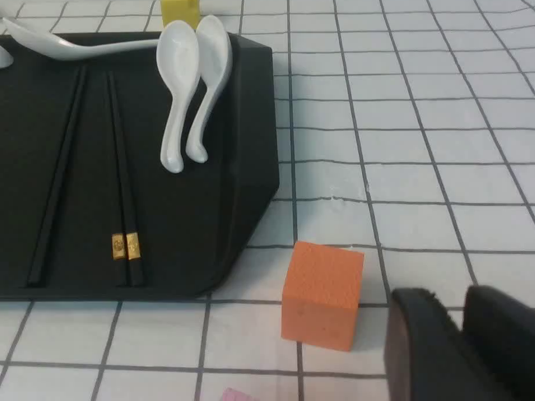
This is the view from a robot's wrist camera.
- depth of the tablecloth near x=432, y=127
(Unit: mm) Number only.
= 375
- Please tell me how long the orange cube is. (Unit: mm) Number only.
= 48
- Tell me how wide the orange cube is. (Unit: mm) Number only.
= 34
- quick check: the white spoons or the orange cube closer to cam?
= orange cube
